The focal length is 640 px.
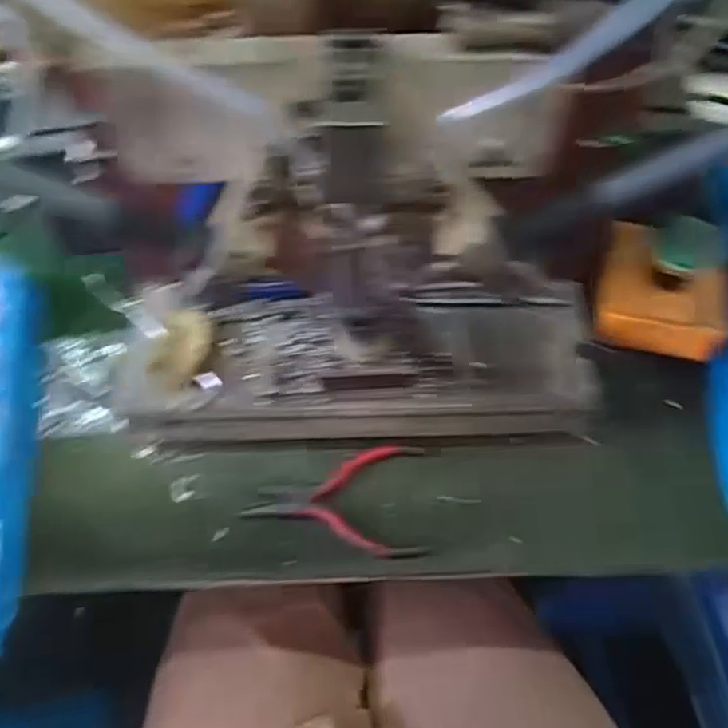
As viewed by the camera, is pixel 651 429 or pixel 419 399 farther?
pixel 651 429

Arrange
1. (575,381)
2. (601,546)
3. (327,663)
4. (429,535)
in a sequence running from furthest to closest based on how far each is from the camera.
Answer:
(601,546) → (327,663) → (429,535) → (575,381)

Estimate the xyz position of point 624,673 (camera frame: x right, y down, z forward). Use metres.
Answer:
(0.246, 0.292, 0.603)

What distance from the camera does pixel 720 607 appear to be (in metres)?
0.567

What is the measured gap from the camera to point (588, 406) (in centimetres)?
39.3

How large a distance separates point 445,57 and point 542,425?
0.249 meters

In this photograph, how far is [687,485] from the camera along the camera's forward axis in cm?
54.6

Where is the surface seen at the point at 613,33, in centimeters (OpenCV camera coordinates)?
(7.4, -9.8, 18.9)

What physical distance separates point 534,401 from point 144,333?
0.843 feet

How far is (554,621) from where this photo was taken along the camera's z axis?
64.9 cm

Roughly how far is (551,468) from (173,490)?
1.250ft

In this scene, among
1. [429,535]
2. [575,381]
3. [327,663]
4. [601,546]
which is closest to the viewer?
[575,381]

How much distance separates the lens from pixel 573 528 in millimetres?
634

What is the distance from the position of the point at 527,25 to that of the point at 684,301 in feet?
0.815

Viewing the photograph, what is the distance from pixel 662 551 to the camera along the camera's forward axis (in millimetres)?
574

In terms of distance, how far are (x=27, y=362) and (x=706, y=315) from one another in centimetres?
46.5

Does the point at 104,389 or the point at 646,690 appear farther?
the point at 646,690

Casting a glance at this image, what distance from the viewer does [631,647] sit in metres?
0.601

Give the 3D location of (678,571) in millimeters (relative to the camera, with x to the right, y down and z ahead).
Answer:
(279, 184, 564)

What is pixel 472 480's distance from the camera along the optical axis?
1.420ft

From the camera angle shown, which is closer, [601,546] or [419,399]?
[419,399]

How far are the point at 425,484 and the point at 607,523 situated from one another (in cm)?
27.1

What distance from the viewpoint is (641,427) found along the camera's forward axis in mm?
576
